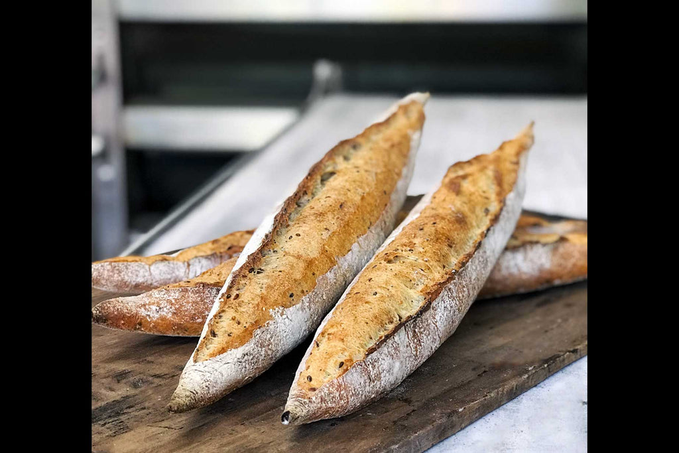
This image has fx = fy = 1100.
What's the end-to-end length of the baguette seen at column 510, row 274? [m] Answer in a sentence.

The span of the baguette seen at column 510, row 274 along its longest direction is 0.410 meters.

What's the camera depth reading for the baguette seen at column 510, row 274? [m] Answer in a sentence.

Judging by eye, the baguette seen at column 510, row 274 is 0.907 meters from the camera.

